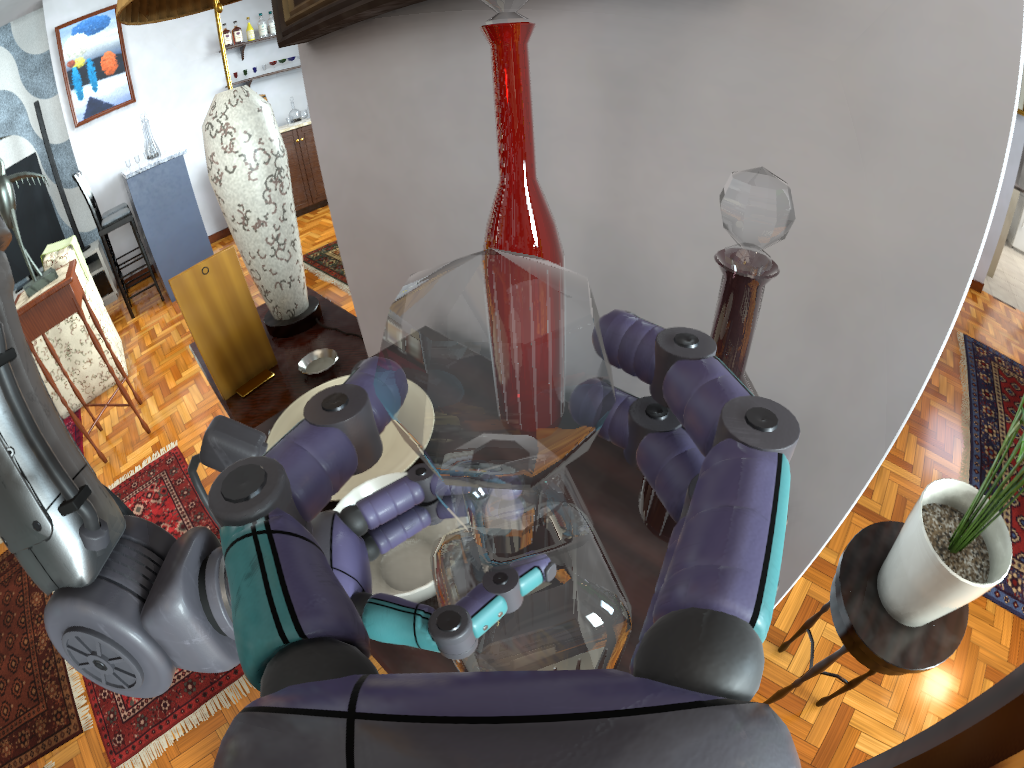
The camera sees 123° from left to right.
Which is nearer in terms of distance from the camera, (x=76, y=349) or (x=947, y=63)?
(x=947, y=63)

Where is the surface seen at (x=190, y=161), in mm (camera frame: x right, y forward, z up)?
(-3022, 3433, 2092)

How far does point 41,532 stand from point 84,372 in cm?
301.2

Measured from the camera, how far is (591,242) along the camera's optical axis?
1.400 ft

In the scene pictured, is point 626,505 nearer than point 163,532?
No

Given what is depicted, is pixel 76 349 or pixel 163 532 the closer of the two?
pixel 163 532

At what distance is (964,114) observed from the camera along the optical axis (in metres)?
0.155

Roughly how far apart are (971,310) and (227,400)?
4238 mm

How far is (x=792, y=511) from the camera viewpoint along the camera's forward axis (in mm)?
404

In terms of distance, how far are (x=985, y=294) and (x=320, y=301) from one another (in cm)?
459.6

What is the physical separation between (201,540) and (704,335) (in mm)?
182

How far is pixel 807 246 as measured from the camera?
28.4 centimetres

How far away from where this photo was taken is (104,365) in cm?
209.2

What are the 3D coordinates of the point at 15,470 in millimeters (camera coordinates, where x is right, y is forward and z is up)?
(-165, 95, -29)

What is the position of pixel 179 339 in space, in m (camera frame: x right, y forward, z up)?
(-2.117, 2.519, 0.283)

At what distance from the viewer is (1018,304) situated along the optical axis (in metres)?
2.353

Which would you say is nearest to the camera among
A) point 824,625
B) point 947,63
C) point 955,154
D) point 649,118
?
point 947,63

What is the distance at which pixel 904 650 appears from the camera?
0.482 metres

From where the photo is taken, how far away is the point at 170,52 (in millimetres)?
2753

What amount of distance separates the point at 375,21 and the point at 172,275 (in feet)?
11.294

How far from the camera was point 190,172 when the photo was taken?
3.483 metres

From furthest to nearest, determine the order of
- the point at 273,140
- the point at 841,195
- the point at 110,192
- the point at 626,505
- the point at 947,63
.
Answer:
the point at 110,192 > the point at 273,140 > the point at 626,505 > the point at 841,195 > the point at 947,63

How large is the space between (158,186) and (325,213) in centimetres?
175.7
